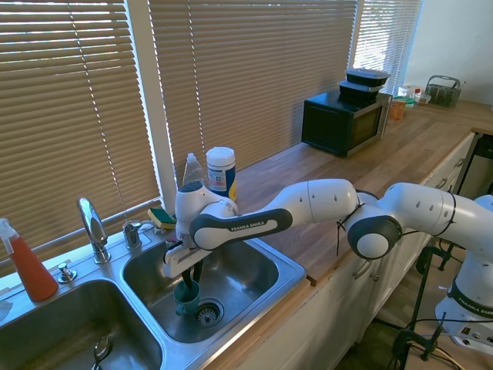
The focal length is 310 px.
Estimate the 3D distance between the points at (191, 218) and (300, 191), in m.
0.306
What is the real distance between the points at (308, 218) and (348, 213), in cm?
9.8
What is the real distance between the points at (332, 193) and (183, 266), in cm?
47.4
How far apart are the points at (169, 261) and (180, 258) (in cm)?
3.8
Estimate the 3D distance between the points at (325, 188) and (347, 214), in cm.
9.7
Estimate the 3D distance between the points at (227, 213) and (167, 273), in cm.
25.2
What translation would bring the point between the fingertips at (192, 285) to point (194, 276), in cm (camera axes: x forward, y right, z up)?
-0.2, 0.5, 3.0
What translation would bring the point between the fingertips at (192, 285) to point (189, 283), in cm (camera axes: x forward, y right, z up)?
-3.3, -0.6, 1.8
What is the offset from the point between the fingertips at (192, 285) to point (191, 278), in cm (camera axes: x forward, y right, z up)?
-3.4, 0.1, 3.3
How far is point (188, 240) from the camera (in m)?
0.876
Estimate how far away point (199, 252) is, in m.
0.945
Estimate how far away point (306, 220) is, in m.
0.770
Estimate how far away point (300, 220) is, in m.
0.765
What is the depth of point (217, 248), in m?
0.773
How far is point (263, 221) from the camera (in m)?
0.740
